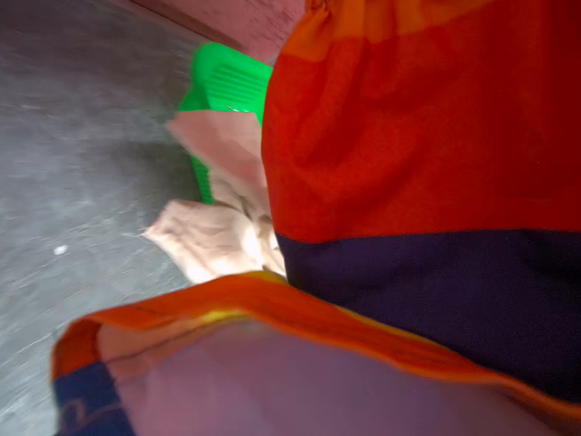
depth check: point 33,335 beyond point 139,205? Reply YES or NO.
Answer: NO
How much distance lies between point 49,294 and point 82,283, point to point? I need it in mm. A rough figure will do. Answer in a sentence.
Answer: That's roughly 26 millimetres.
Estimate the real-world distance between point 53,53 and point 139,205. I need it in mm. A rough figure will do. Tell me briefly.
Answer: About 170 millimetres, straight-line.
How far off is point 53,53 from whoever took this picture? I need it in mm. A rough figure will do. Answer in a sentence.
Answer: The depth is 265 millimetres.
